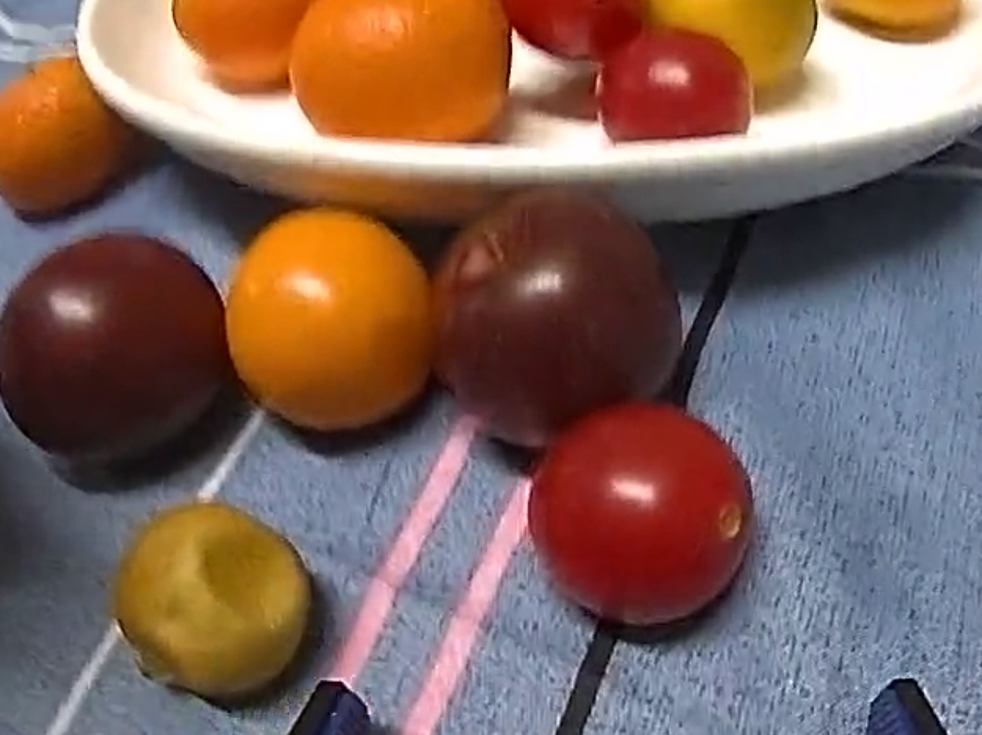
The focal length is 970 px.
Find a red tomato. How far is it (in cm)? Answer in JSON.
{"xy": [641, 511], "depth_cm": 12.3}
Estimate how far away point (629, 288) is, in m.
0.139
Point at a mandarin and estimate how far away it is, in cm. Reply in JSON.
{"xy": [47, 134], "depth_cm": 18.8}
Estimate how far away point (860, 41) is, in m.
0.235
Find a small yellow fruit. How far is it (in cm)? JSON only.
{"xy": [212, 597], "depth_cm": 11.8}
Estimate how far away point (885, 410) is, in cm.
16.1
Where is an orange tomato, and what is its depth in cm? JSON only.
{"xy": [330, 314], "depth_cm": 14.3}
